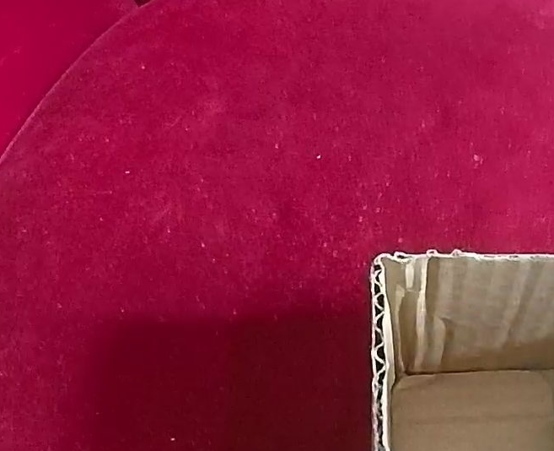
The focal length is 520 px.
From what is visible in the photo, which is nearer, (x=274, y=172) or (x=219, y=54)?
(x=274, y=172)

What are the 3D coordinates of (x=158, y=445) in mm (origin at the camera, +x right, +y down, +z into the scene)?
(-46, 78, 175)

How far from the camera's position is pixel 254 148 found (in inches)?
10.25

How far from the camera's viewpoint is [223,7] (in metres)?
0.377

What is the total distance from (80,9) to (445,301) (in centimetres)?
41.0

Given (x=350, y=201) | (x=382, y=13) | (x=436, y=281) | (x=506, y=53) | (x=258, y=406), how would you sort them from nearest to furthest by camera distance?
(x=436, y=281) → (x=258, y=406) → (x=350, y=201) → (x=506, y=53) → (x=382, y=13)

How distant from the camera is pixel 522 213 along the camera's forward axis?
7.89 inches

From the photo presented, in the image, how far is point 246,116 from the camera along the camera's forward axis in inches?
10.94

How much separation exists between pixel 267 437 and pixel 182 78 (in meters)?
0.231

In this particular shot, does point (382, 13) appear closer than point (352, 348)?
No

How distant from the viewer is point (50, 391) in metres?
0.199

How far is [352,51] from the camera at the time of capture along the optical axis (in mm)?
299

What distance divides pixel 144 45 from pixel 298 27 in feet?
0.386

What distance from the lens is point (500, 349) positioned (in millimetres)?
149

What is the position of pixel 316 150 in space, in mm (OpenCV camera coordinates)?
(18, -36, 249)

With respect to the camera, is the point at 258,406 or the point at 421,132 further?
the point at 421,132

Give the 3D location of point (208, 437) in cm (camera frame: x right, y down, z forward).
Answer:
(-2.6, 7.3, 17.3)

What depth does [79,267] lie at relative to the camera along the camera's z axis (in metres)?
0.237

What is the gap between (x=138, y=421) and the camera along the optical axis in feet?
0.600

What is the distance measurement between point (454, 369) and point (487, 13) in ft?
0.819

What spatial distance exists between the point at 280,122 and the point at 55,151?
0.147 m

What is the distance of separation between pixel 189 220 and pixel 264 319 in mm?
67

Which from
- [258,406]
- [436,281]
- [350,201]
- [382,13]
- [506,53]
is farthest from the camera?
[382,13]
